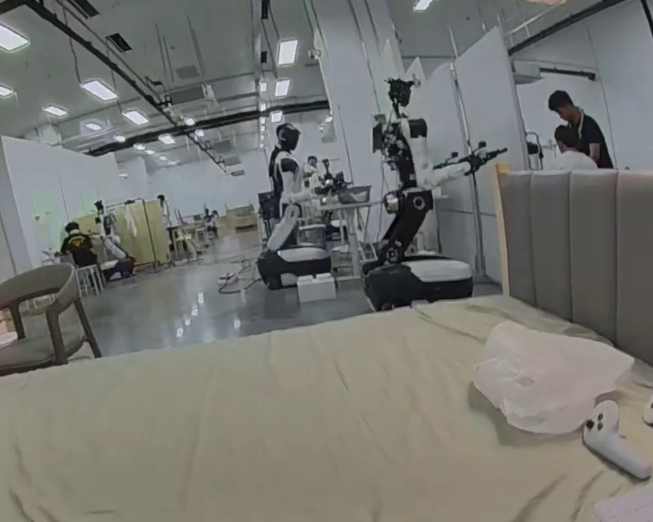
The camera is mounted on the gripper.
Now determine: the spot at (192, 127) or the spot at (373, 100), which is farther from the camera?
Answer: The spot at (192, 127).
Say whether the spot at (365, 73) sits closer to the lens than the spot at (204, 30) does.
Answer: Yes.
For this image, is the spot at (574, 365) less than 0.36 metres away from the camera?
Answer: No.
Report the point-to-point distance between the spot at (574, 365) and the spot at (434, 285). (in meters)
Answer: Around 2.18 metres.
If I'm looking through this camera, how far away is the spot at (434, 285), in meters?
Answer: Around 2.84 metres.
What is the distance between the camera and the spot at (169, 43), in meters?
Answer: Around 7.83 metres.
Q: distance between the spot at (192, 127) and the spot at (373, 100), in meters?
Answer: Around 3.33 metres.
